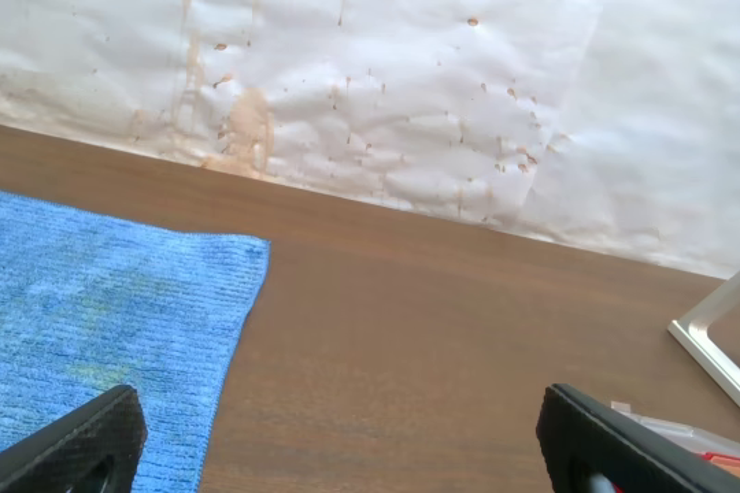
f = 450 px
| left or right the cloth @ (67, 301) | left |
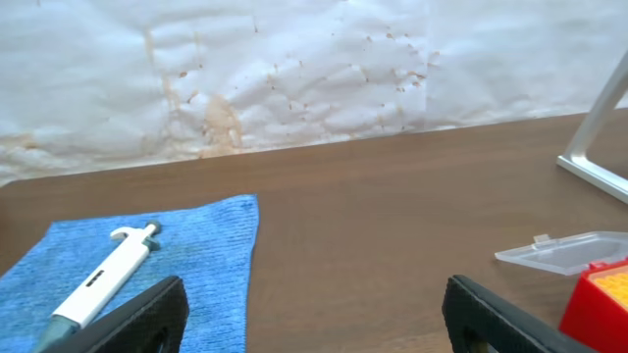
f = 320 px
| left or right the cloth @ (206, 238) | left |
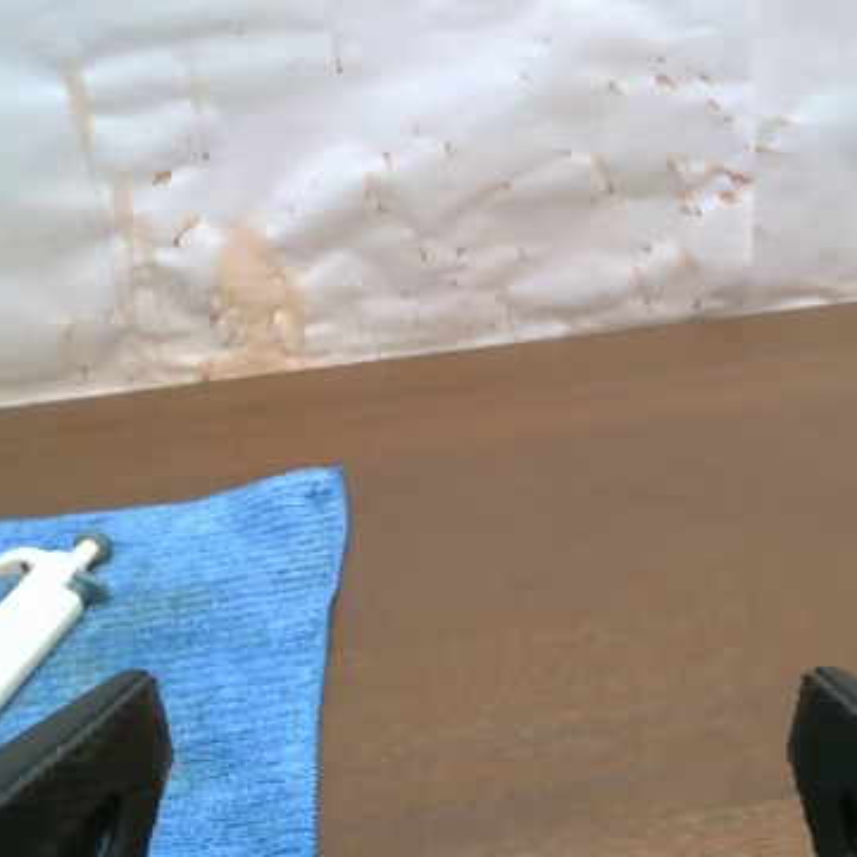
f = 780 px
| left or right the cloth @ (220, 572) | left |
